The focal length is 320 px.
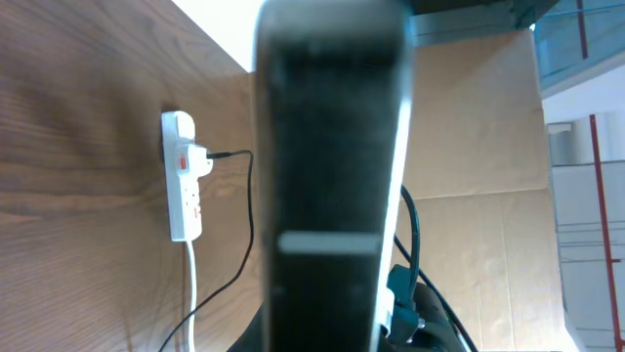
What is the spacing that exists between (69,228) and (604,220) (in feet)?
12.140

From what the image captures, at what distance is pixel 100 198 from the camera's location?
365mm

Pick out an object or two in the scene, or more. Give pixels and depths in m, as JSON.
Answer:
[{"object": "socket", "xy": [181, 191], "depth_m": 0.496}]

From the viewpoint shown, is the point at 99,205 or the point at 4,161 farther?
the point at 99,205

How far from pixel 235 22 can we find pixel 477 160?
0.690 meters

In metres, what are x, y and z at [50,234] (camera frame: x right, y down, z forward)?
(-0.256, 0.056, 0.303)

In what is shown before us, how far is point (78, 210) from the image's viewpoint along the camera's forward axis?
0.336m

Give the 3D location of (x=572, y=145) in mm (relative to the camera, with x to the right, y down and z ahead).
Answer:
(2348, -284, 2858)

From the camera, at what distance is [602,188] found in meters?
2.736

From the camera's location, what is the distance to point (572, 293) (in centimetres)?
282.9

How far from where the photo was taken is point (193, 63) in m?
0.619

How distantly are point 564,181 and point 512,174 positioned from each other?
2681 mm

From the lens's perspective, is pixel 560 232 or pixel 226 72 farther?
pixel 560 232

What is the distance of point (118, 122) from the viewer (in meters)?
0.405

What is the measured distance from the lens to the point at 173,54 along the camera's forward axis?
0.549 meters

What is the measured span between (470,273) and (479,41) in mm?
617

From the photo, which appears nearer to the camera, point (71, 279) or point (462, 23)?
point (71, 279)

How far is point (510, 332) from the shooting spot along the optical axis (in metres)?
0.814
